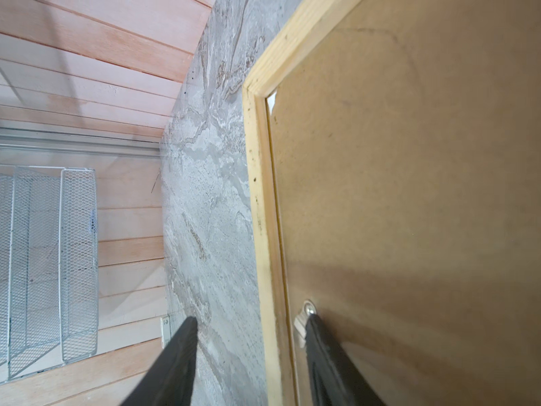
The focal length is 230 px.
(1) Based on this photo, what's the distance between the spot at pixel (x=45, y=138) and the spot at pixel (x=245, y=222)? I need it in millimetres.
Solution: 551
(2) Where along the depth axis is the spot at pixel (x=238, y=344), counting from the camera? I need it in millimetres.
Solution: 189
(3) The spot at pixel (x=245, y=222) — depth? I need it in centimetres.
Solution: 17.3
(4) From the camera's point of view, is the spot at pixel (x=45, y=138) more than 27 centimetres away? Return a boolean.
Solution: true
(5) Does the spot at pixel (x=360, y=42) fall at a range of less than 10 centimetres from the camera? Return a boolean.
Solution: true
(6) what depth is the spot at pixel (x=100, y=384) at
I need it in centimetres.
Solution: 49.2
